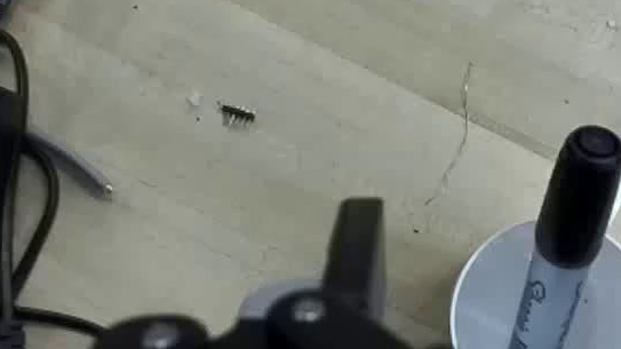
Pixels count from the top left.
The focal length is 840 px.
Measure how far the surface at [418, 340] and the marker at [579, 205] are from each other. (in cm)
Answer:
13.9 cm
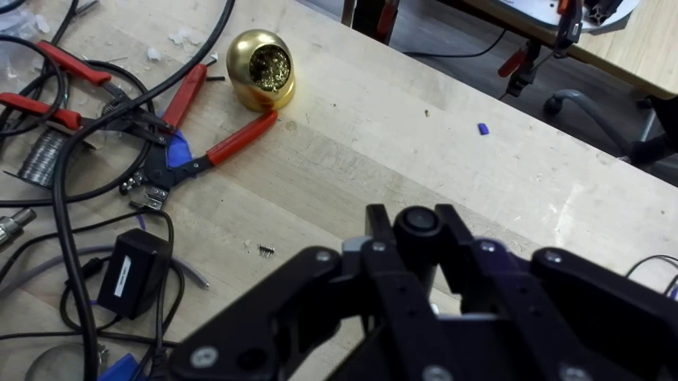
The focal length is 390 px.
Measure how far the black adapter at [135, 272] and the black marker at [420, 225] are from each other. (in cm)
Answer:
28.6 cm
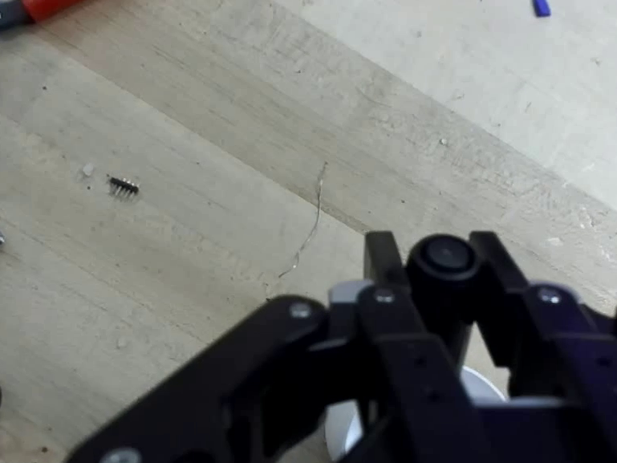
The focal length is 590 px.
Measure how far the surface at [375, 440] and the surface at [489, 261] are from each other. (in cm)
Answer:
7.1 cm
